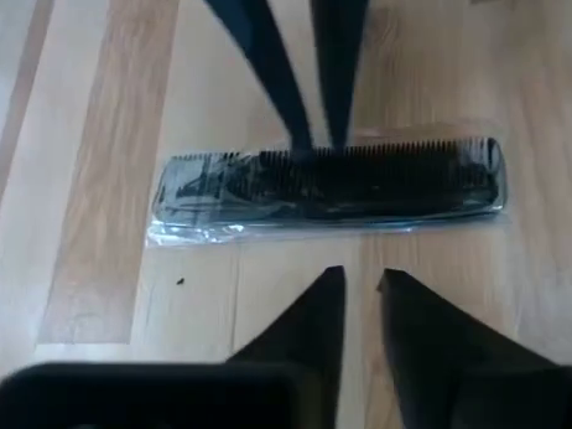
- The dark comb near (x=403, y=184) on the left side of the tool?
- Nope.
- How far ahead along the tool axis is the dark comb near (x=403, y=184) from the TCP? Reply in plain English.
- Along where the gripper points, the separation between its tips and the dark comb near (x=403, y=184) is 0.029 m.
